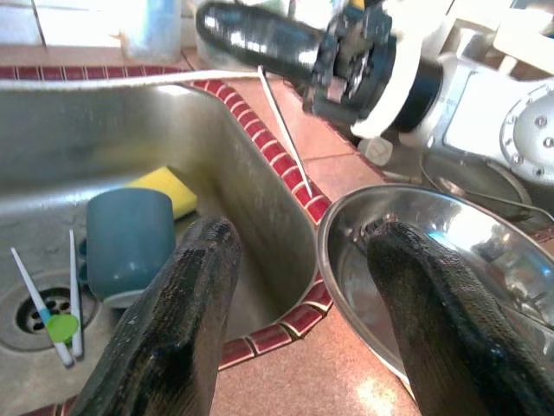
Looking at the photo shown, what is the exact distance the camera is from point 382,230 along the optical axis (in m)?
0.101

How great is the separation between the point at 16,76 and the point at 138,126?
11.4cm

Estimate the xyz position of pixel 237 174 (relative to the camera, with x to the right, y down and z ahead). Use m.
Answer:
(-0.043, -0.032, 0.356)

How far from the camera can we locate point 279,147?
299 mm

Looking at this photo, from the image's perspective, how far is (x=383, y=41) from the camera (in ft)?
0.572

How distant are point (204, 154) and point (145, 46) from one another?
0.129m

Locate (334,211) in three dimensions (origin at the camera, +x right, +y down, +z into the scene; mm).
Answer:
(31, 3, 197)

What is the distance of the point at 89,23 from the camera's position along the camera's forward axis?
0.387 meters

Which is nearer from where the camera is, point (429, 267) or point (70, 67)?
point (429, 267)

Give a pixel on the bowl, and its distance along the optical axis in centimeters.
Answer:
(353, 273), 18.7 centimeters

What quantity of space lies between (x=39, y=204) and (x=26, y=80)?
13.7 centimetres

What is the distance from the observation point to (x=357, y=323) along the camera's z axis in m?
0.145

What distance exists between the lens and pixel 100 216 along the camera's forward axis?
1.029 feet

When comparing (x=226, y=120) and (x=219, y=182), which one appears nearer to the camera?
(x=226, y=120)

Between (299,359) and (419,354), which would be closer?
(419,354)

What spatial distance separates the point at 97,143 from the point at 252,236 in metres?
0.204

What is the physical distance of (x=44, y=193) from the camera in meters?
0.390

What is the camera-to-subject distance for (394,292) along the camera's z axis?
89 millimetres
